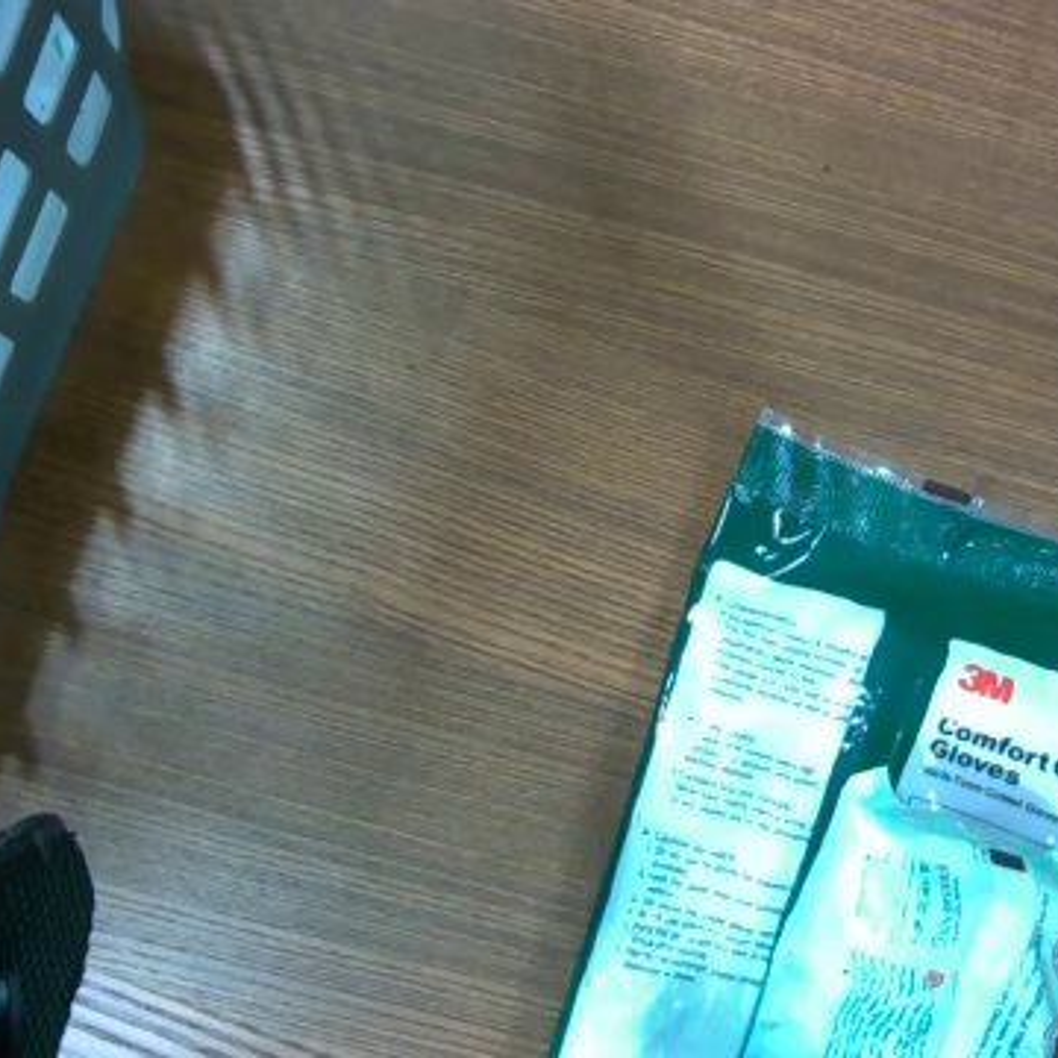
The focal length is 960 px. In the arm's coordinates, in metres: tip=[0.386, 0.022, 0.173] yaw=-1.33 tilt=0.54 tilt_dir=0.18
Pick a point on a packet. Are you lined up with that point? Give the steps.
Packet: at (915, 650)
Going straight down, the gripper lands at: (559, 699)
Offset right in the image ≈ 0.101 m
Offset up in the image ≈ 0.015 m
Image right, in the arm's axes = (cos(yaw), sin(yaw)) = (cos(-1.33), sin(-1.33)) = (0.238, -0.971)
Image up, in the arm's axes = (-sin(yaw), cos(yaw)) = (0.971, 0.238)
Move = offset right · image right + offset up · image up = 0.101 · (0.238, -0.971) + 0.015 · (0.971, 0.238) = (0.039, -0.095) m
Goal = tip + move = (0.386, 0.022) + (0.039, -0.095) = (0.425, -0.073) m
Length of the move = √(0.039² + (-0.095)²) = 0.103 m
Lined up (within 0.02 m)? 0.103 ≥ 0.02, so no
